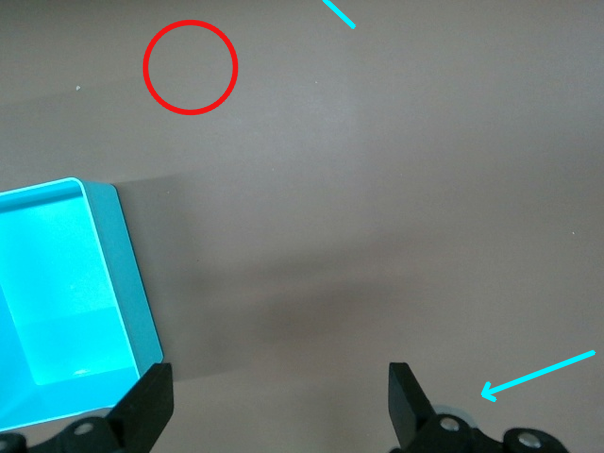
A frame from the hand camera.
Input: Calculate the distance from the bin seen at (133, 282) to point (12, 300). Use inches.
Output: 8.5
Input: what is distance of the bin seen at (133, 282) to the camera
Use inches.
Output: 21.7
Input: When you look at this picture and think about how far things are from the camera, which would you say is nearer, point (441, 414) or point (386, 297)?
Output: point (441, 414)
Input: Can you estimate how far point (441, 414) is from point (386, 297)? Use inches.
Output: 19.7
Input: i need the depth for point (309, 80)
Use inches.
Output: 21.2
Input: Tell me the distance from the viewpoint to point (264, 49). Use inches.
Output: 20.9
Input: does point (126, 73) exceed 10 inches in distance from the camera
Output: yes
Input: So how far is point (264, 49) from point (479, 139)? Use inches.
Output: 13.8
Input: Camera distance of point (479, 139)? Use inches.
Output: 21.9
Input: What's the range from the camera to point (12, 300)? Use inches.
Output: 23.1
